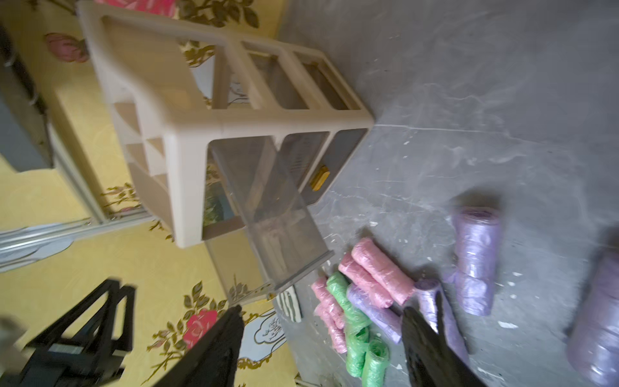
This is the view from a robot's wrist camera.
### What's the approach-axis offset to the purple roll located at (476, 221) from the fingertips (cm)?
12.2

### Sideways distance, fingertips to the lilac roll located at (426, 286) (cm)? Use signs: + is right.
14.3

### Left/right offset of the purple roll located at (476, 221) with respect to the end effector (cm)? Positive means right.
15.7

